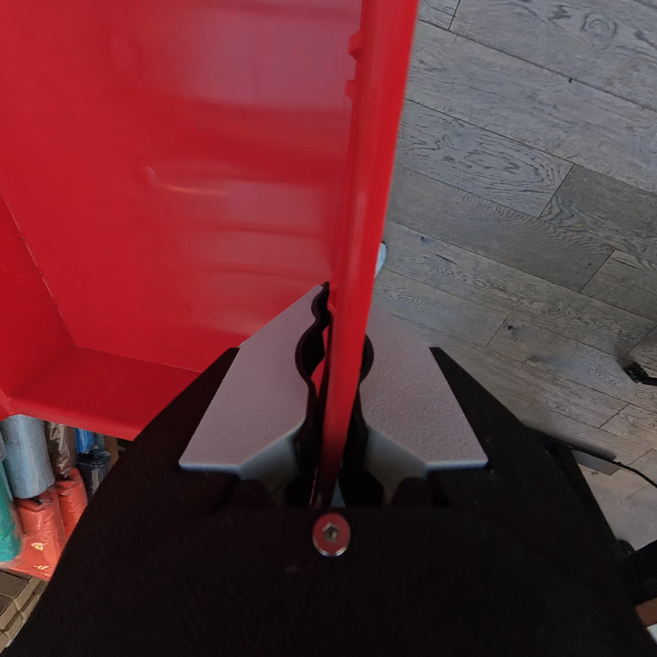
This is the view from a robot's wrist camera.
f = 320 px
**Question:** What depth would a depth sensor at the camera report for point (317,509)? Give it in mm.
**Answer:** 55

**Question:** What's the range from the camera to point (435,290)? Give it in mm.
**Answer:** 1154

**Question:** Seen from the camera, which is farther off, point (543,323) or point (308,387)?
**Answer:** point (543,323)

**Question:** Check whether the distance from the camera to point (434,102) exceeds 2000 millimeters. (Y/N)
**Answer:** N.

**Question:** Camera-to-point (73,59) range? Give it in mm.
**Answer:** 125

